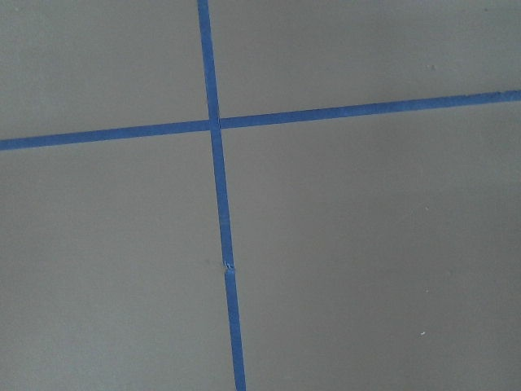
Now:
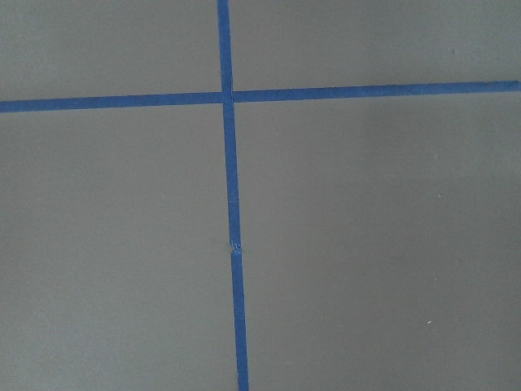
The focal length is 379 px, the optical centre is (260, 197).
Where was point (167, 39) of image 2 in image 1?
[155, 72]
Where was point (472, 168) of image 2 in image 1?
[459, 180]
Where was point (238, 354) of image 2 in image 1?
[236, 371]
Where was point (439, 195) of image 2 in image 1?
[426, 209]
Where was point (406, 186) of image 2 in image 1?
[393, 202]
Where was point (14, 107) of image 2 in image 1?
[16, 143]
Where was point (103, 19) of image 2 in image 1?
[95, 58]
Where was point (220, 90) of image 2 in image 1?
[207, 118]
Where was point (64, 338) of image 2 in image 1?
[70, 360]
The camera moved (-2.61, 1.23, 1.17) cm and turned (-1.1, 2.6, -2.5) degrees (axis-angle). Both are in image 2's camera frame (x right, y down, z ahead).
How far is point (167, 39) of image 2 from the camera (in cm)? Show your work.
Same point in image 1: (155, 72)
Lens distortion: small
Corrected for the turn = (155, 72) rotated by (1.1, -2.6, 2.5) degrees = (141, 57)
Shift in x = 141 - 167 = -26 px
Pixels from centre = 141 - 260 = -119 px
Depth = (focal length * move right - pixels from centre * move ahead) / shift = (379 * (-2.61) - (-119) * 1.17) / (-26) = (-989.19 - (-139.23)) / (-26) = -849.96 / (-26) = 32.7 cm
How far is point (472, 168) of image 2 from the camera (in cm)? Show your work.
Same point in image 1: (459, 180)
Lens distortion: small
Corrected for the turn = (459, 180) rotated by (1.1, -2.6, 2.5) degrees = (438, 181)
Shift in x = 438 - 472 = -34 px
Pixels from centre = 438 - 260 = 178 px
Depth = (focal length * move right - pixels from centre * move ahead) / shift = (379 * (-2.61) - 178 * 1.17) / (-34) = (-989.19 - 208.26) / (-34) = -1197.45 / (-34) = 35.2 cm
